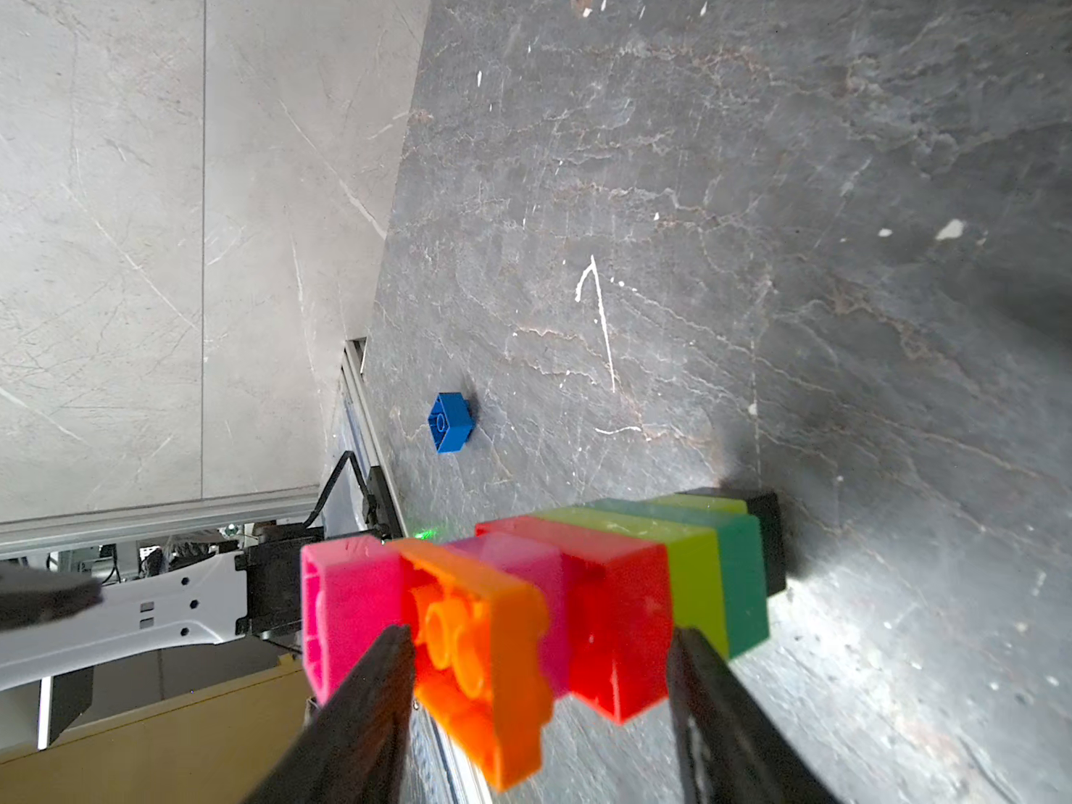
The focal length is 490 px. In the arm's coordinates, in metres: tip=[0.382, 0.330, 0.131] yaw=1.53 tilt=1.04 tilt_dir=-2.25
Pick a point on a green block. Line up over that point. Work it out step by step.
Green block: at (690, 542)
Going straight down, the gripper lands at: (551, 648)
Error right in the picture ~ -0.006 m, ignoring height (the point only appears right of the landing spot because of the viewpoint)
Error up in the picture ~ 0.010 m
Picture right, in the arm's axes = (cos(yaw), sin(yaw)) = (cos(1.53), sin(1.53)) = (0.041, 0.999)
Picture up, in the arm's axes = (-sin(yaw), cos(yaw)) = (-0.999, 0.041)
Move = error right * picture right + error up * picture up = -0.006 * (0.041, 0.999) + 0.010 * (-0.999, 0.041) = (-0.010, -0.006) m
Goal = tip + move = (0.382, 0.330) + (-0.010, -0.006) = (0.372, 0.324) m
Distance to move = sqrt((-0.010)**2 + (-0.006)**2) = 0.012 m
Lined up before moving (within 0.02 m)? 0.012 < 0.02, so yes
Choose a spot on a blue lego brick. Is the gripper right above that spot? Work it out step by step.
Blue lego brick: at (449, 421)
Going straight down, the gripper lands at: (551, 648)
Error right in the picture ~ -0.259 m
Error up in the picture ~ 0.034 m
Picture right, in the arm's axes = (cos(yaw), sin(yaw)) = (cos(1.53), sin(1.53)) = (0.041, 0.999)
Picture up, in the arm's axes = (-sin(yaw), cos(yaw)) = (-0.999, 0.041)
Move = error right * picture right + error up * picture up = -0.259 * (0.041, 0.999) + 0.034 * (-0.999, 0.041) = (-0.045, -0.257) m
Goal = tip + move = (0.382, 0.330) + (-0.045, -0.257) = (0.337, 0.073) m
Distance to move = sqrt((-0.045)**2 + (-0.257)**2) = 0.261 m
Lined up (within 0.02 m)? 0.261 >= 0.02, so no
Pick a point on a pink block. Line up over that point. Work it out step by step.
Pink block: at (351, 570)
Going straight down, the gripper lands at: (551, 648)
Error right in the picture ~ -0.054 m
Error up in the picture ~ 0.004 m
Picture right, in the arm's axes = (cos(yaw), sin(yaw)) = (cos(1.53), sin(1.53)) = (0.041, 0.999)
Picture up, in the arm's axes = (-sin(yaw), cos(yaw)) = (-0.999, 0.041)
Move = error right * picture right + error up * picture up = -0.054 * (0.041, 0.999) + 0.004 * (-0.999, 0.041) = (-0.006, -0.054) m
Goal = tip + move = (0.382, 0.330) + (-0.006, -0.054) = (0.376, 0.276) m
Distance to move = sqrt((-0.006)**2 + (-0.054)**2) = 0.054 m
Lined up before moving (within 0.02 m)? 0.054 >= 0.02, so no
